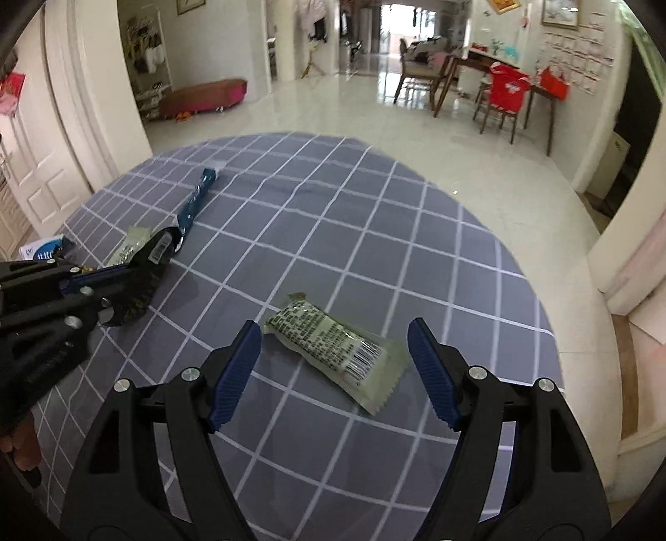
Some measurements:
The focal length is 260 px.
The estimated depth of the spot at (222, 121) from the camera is 2.03 m.
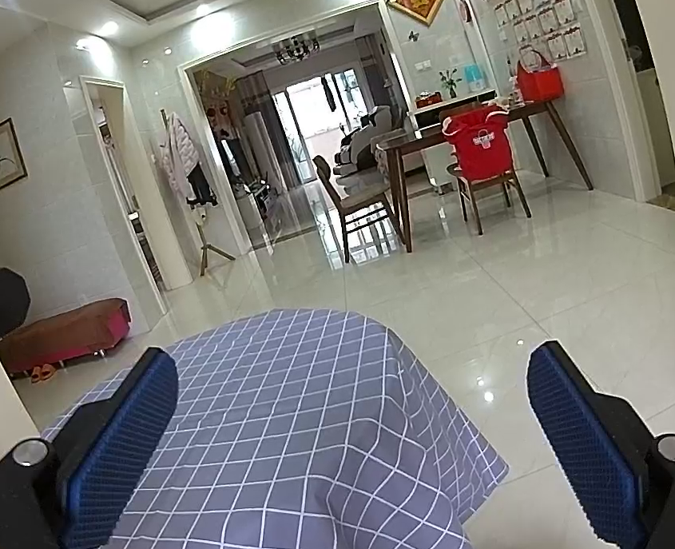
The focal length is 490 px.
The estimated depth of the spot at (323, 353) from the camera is 0.63 m.
